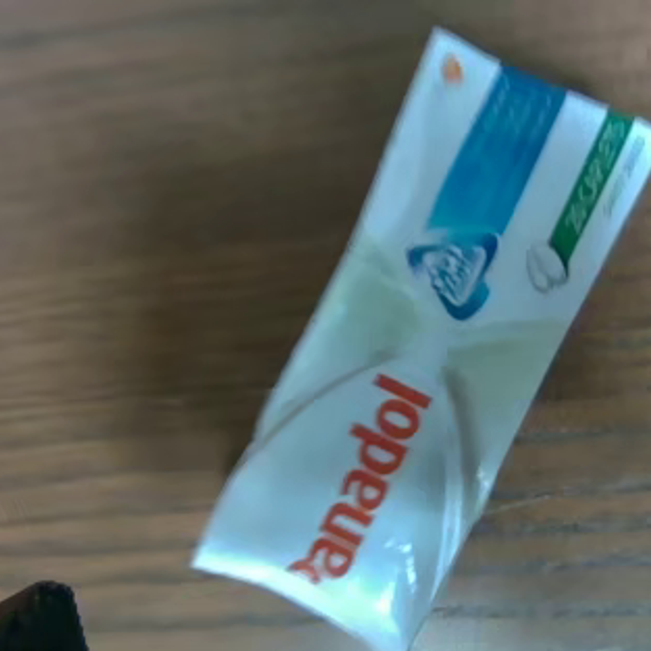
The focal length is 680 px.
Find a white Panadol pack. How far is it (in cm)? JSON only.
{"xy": [516, 165], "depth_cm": 13.6}
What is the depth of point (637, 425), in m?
0.162
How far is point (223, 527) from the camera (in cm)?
13.7
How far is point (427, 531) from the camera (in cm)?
13.5
